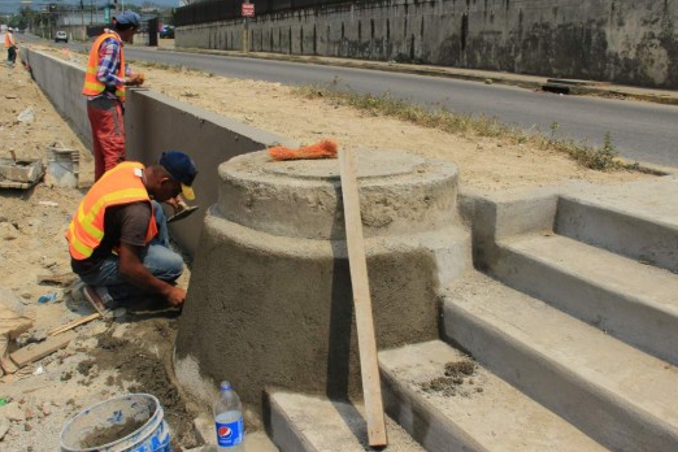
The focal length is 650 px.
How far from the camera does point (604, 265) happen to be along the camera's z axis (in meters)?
3.07

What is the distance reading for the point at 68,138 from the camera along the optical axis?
11.9 meters

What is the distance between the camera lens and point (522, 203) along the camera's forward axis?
342 cm

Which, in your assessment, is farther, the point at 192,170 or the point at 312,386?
the point at 192,170

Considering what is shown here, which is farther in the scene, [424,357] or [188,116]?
[188,116]

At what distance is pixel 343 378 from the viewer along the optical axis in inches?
120

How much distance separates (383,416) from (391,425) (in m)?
0.13

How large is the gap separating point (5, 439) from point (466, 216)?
2788mm

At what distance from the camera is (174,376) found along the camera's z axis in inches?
145

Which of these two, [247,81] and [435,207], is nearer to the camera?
[435,207]

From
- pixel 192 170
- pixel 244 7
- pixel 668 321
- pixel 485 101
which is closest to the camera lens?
pixel 668 321

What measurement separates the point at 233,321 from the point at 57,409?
1327 millimetres

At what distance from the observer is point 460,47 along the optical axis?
19651mm

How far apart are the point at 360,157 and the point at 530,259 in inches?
47.0

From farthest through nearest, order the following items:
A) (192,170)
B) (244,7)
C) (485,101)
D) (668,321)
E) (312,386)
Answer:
(244,7)
(485,101)
(192,170)
(312,386)
(668,321)

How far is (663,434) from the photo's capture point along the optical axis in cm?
220

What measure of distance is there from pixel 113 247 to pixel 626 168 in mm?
3670

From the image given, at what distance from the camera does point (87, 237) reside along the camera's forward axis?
13.9 ft

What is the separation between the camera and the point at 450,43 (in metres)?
20.1

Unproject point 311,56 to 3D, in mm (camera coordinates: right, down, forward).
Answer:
(-1274, -7720, 29389)

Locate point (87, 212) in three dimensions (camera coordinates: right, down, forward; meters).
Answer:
(-1.62, -0.09, 4.15)

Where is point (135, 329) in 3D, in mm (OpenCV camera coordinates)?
(-1374, 698, 4363)

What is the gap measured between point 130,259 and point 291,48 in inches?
1197
